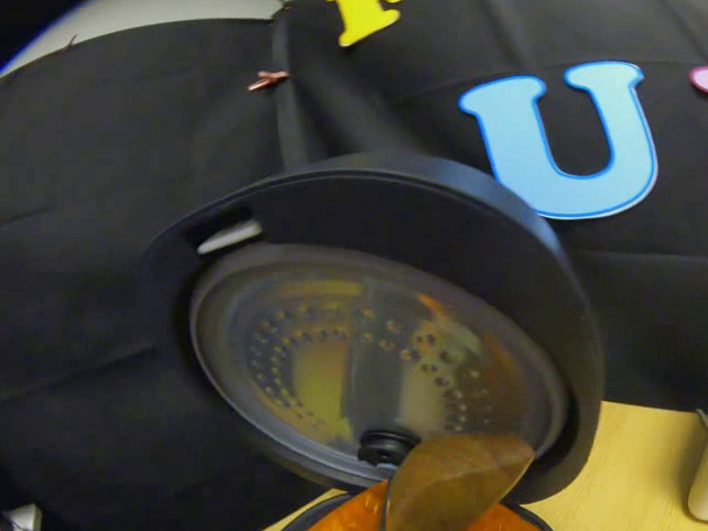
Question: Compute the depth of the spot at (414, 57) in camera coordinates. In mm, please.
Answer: 680 millimetres

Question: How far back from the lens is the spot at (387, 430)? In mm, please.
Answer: 186 millimetres

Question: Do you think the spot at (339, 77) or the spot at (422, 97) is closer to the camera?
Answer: the spot at (422, 97)

